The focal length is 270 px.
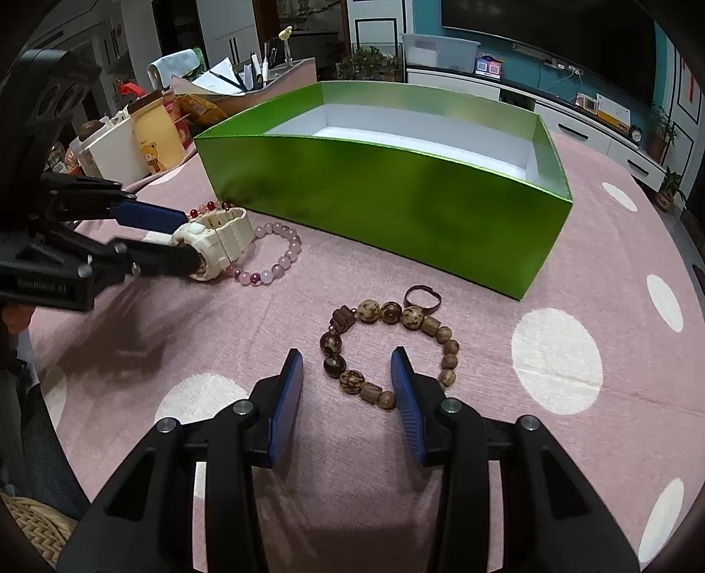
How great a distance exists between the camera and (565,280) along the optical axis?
148mm

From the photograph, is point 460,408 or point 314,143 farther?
point 314,143

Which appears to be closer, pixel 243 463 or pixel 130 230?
pixel 243 463

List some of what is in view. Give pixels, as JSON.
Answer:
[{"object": "dark ring", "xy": [421, 298]}]

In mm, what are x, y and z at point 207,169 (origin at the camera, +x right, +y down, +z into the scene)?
(-128, -106, 206)

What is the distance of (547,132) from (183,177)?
41.6 centimetres

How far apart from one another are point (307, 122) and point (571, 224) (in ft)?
1.06

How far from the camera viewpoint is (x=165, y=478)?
0.04 m

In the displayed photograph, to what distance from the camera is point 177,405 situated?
0.388ft

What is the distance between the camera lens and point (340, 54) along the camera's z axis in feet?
8.98

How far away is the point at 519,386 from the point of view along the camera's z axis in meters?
0.11

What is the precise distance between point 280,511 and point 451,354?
0.361 ft

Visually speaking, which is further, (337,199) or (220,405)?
(337,199)

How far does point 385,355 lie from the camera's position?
0.433 feet

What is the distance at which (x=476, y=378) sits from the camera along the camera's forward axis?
0.12m

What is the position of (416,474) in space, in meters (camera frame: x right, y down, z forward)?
(0.029, 0.081, 0.094)

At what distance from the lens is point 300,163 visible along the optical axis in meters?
0.15

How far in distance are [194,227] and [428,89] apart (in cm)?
27.2
